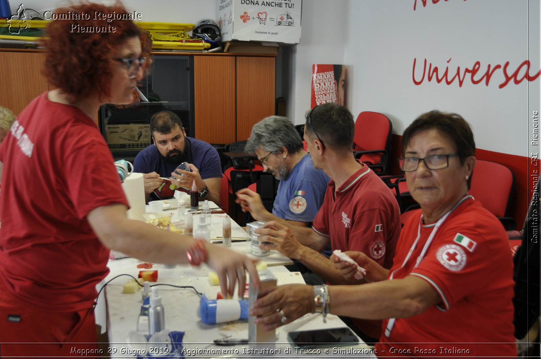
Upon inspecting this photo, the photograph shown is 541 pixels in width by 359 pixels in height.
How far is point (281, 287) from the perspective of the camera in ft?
4.33

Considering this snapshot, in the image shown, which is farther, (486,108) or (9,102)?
(9,102)

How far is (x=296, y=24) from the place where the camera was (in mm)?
5594

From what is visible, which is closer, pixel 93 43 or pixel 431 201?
pixel 93 43

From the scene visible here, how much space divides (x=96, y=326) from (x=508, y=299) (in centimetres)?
146

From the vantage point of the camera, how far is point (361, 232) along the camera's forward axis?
198 cm

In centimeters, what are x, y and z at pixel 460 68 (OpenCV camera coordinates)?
(171, -100, 394)

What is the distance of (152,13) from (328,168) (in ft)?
14.5

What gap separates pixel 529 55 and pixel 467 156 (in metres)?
2.28

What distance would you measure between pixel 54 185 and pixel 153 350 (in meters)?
0.57

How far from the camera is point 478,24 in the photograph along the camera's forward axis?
3.74m

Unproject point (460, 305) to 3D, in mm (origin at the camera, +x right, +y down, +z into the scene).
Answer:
(579, 385, 1340)

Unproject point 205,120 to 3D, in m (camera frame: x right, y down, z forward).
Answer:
(-0.86, -0.78, 5.79)

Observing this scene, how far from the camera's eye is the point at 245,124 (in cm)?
595

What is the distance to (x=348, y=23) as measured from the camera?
5.91m

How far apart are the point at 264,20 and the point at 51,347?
479cm

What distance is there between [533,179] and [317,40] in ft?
11.7

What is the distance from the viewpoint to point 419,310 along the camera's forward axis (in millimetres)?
1295

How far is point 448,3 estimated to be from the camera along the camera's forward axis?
160 inches

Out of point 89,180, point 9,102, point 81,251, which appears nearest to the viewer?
point 89,180

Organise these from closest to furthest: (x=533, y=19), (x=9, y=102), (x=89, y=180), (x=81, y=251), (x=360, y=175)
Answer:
(x=89, y=180) → (x=81, y=251) → (x=360, y=175) → (x=533, y=19) → (x=9, y=102)

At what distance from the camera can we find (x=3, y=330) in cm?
142

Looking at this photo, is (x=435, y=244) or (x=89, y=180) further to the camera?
(x=435, y=244)
